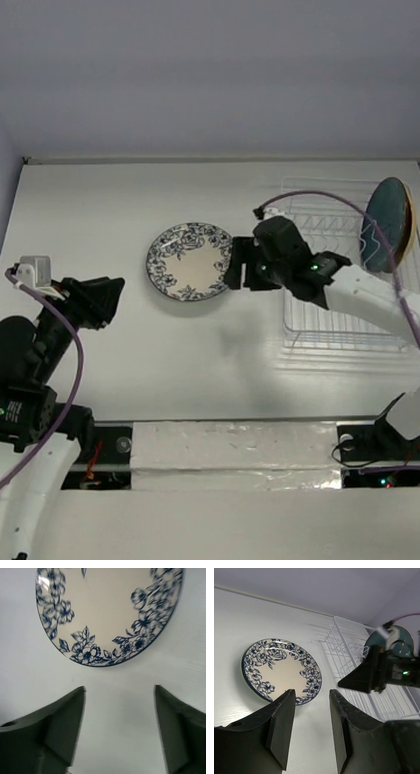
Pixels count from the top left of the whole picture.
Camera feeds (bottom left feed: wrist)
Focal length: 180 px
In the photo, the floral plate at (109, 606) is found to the left of the gripper.
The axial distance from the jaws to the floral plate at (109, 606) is 12.7 centimetres.
